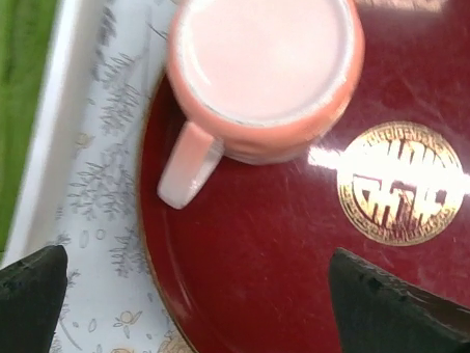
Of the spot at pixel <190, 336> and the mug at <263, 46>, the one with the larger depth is the spot at pixel <190, 336>.
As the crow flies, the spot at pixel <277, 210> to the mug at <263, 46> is 11.3 centimeters.
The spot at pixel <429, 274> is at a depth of 26.4 centimeters.
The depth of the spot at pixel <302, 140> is 19.3 centimeters.
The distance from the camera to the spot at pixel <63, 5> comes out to 20.0 centimeters.
